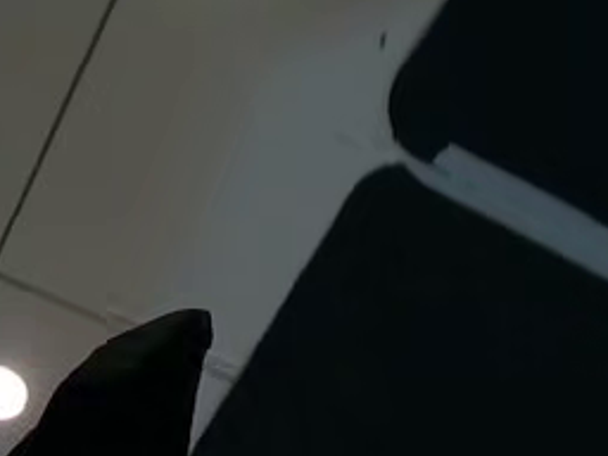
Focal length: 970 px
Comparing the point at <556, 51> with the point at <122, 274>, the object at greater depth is the point at <122, 274>.
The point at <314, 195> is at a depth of 65.6cm.
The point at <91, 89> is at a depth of 64.0cm.
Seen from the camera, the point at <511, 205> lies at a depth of 64.3cm.
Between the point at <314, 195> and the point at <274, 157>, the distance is 3.8cm.
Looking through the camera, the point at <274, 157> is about 64.6cm away.
